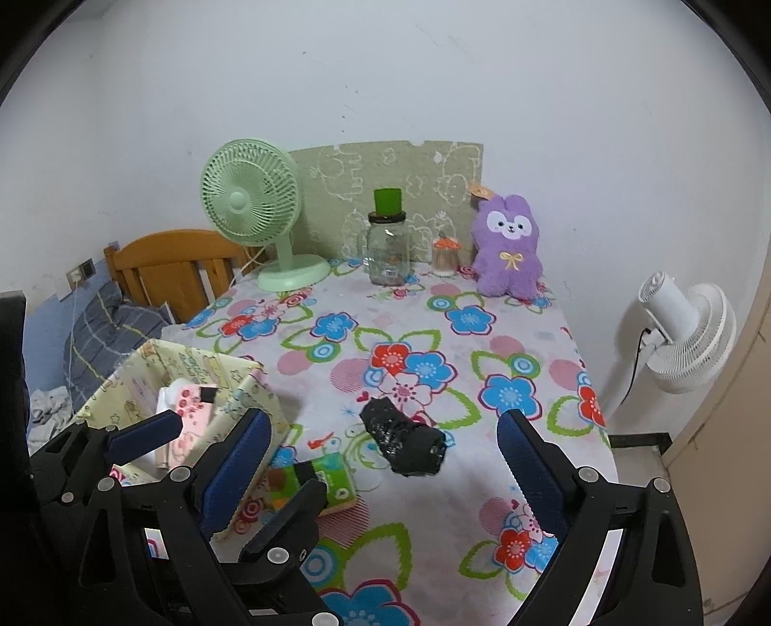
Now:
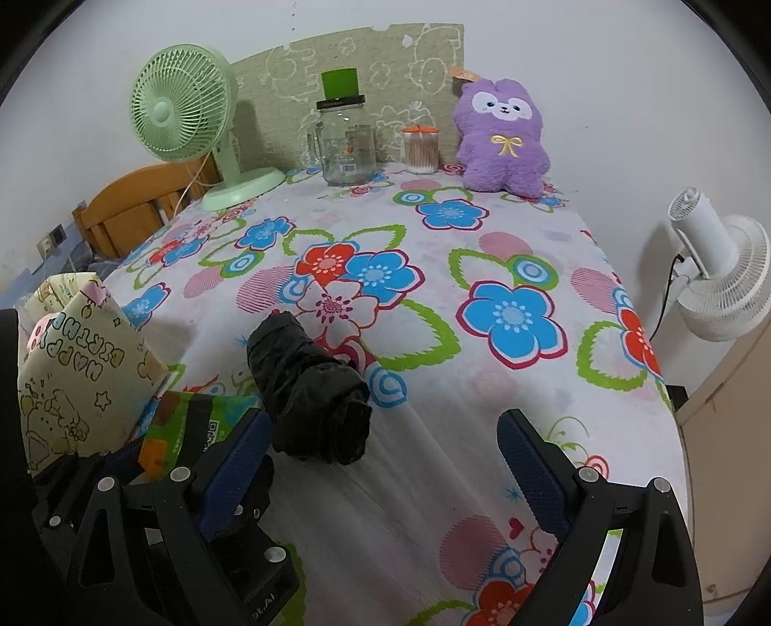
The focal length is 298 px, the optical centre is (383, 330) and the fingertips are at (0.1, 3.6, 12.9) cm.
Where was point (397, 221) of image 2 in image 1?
[434, 326]
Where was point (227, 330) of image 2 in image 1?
[331, 403]
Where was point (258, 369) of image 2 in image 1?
[375, 429]
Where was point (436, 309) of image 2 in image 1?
[466, 393]
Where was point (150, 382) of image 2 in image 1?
[281, 436]
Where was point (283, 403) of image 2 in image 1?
[395, 447]
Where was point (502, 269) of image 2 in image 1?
[504, 365]
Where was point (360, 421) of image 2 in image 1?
[443, 452]
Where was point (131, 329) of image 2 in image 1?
[276, 401]
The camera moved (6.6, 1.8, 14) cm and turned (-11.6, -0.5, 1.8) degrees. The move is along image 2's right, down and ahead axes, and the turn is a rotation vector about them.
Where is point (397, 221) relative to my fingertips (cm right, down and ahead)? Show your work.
Same point in image 1: (434, 326)
Lens distortion: too large to triangulate
Depth by eye ≈ 30.8 cm
Right of the camera ≈ 1.6 cm
Down from the camera ≈ -11.8 cm
From the fingertips = (right, down, depth) - fingertips = (1.6, -11.8, 30.8) - (0.1, 3.6, 12.9) = (1.5, -15.4, 17.9) cm
Between the fingers? no
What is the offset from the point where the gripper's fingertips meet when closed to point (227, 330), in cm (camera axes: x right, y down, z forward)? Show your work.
Same point in image 1: (331, 403)
Lens distortion: too large to triangulate
Depth by eye ≈ 21.0 cm
Right of the camera ≈ -12.2 cm
Down from the camera ≈ 0.0 cm
From the fingertips = (right, down, depth) - fingertips = (-12.2, 0.0, 21.0) - (0.1, 3.6, 12.9) = (-12.3, -3.6, 8.1) cm
Between the fingers? no
